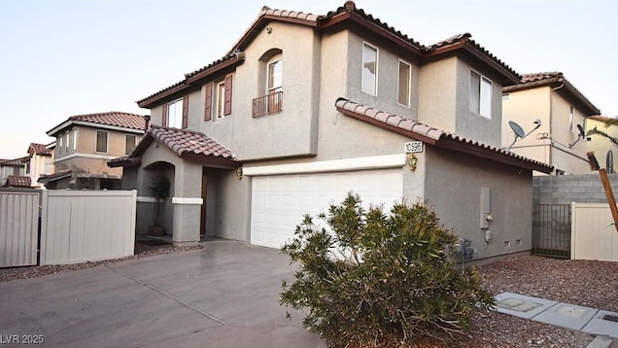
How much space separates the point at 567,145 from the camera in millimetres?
18440

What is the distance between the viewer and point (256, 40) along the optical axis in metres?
13.0

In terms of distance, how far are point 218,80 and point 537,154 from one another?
45.8 ft

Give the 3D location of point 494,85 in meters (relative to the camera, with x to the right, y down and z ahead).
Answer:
(6.70, -3.22, 13.86)

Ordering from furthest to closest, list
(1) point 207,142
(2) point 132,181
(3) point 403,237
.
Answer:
(2) point 132,181 > (1) point 207,142 > (3) point 403,237

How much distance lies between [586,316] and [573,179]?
873cm

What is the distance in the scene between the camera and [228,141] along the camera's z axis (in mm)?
14202

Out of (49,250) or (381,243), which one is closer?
(381,243)

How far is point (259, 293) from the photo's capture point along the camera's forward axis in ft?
24.0

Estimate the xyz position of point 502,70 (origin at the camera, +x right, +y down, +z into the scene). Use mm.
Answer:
(6746, -3603, 13322)

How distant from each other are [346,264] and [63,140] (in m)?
29.7

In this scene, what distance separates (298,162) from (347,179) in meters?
1.84

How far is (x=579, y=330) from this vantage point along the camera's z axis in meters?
5.34

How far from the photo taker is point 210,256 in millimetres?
10992

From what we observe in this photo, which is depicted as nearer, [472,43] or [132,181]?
[472,43]

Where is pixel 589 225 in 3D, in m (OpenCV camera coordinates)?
(8.49, 1.54, 11.59)

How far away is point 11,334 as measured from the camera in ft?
16.9

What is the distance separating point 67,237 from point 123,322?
5.41 metres

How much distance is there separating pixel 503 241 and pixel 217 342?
967cm

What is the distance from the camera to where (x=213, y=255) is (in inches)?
438

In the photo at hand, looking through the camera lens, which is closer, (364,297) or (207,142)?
(364,297)

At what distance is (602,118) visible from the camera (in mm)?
24551

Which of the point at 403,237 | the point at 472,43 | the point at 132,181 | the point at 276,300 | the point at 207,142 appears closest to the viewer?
the point at 403,237
